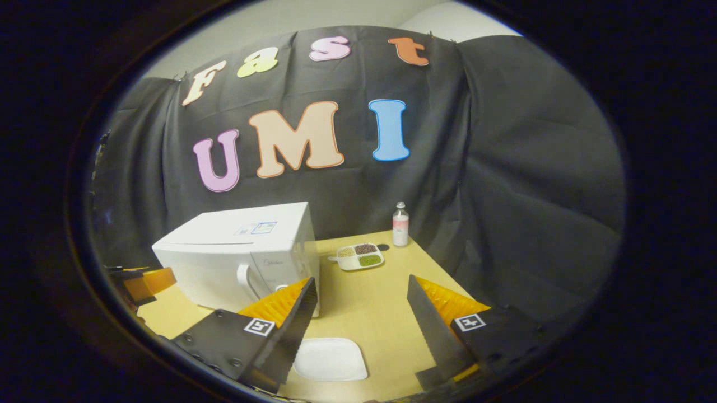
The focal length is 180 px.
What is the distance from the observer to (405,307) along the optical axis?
36.2cm

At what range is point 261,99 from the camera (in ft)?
1.67

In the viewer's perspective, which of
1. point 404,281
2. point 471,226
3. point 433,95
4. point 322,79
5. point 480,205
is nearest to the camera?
point 404,281

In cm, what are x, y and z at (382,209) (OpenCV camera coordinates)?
(10.1, 1.6, 73.9)

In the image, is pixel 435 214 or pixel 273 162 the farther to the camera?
pixel 435 214

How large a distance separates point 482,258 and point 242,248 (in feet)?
3.12

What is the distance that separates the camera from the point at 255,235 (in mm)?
303

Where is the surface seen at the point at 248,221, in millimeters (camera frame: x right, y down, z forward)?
(-268, 45, 374)

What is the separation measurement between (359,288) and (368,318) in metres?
0.12

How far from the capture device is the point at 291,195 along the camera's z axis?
664 mm

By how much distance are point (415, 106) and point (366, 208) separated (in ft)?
1.75

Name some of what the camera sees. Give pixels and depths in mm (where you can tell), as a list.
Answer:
- microwave (235,257): 254 mm
- bare white plate (330,357)
- small bottle (400,225): 609 mm

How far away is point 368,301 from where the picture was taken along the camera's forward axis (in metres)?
0.40

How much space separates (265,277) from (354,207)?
497 millimetres

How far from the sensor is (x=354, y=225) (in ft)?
2.45

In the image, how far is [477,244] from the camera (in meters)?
0.72

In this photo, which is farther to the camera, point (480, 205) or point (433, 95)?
point (480, 205)

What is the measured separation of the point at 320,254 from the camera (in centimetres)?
64.4
